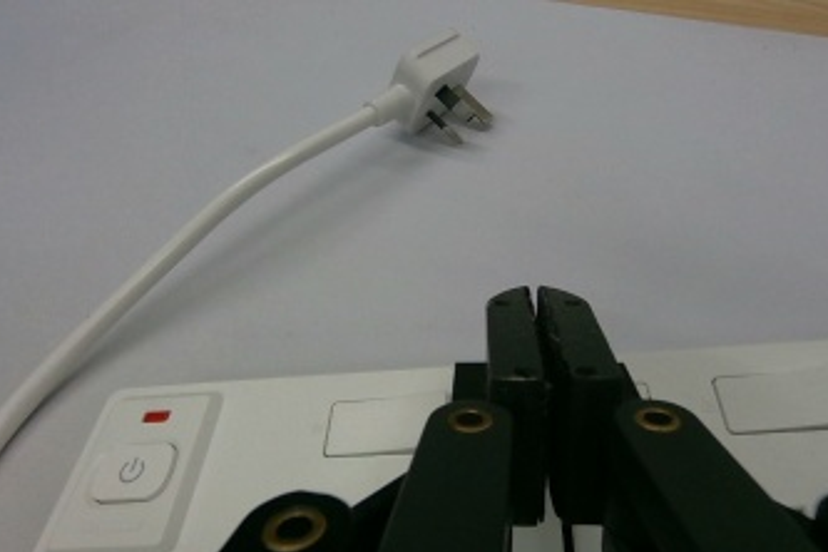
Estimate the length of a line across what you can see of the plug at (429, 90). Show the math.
Physical span ≈ 4.0 cm
Edge pixels: (410, 52), (456, 144)
Span in the image = √((456 - 410)² + (144 - 52)²) = 103 px
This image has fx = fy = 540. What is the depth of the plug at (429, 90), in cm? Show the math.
Depth = focal length × physical span / span in the image = 540 × 4.0 / 103 = 21.0 cm
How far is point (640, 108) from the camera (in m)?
0.230
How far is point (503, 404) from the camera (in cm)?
7.8
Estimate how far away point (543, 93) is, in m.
0.246
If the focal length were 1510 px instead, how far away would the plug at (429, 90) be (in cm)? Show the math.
Depth = focal length × physical span / span in the image = 1510 × 4.0 / 103 = 58.6 cm
